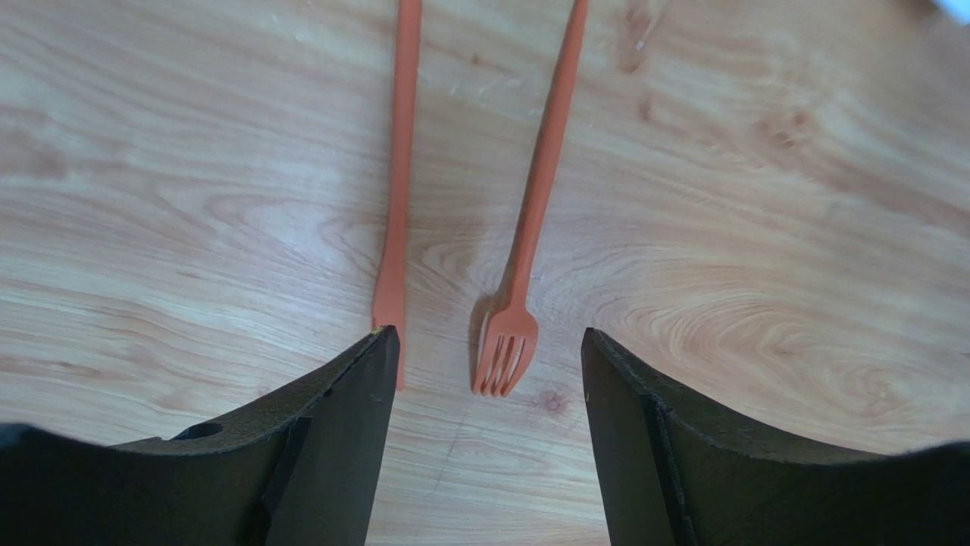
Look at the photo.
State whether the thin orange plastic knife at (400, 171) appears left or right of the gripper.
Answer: Left.
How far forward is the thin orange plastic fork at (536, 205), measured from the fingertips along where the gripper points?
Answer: 79 millimeters.
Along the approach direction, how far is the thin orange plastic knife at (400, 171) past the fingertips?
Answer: 80 millimeters.
